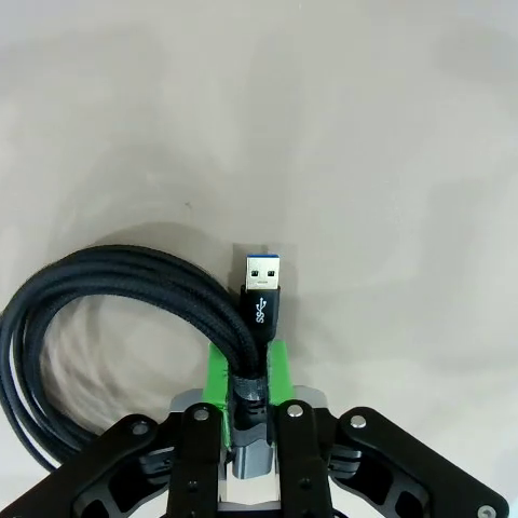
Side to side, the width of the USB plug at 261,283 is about 14 millimeters.
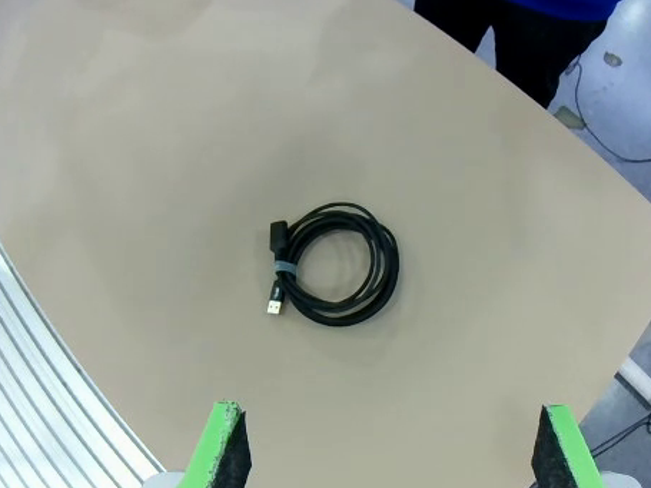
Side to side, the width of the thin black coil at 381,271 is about 124 millimeters.
